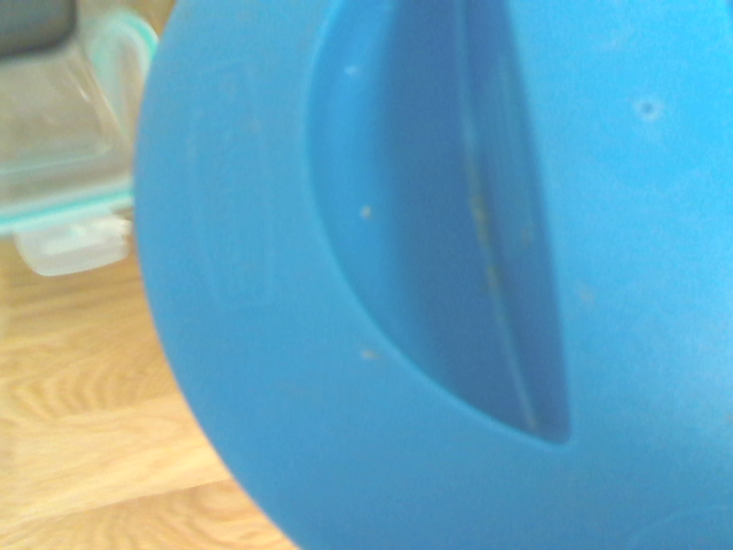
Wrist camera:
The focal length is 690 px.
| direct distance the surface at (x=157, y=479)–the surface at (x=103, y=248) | 0.127 meters |
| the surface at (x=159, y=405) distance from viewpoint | 0.387 meters |
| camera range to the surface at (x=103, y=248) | 0.374 meters |
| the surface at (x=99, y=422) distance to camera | 0.383 meters |
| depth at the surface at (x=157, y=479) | 0.373 meters |
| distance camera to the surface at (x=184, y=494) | 0.370 meters |
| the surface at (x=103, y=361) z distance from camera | 0.395 meters |
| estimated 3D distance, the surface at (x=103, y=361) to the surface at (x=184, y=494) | 0.089 meters |
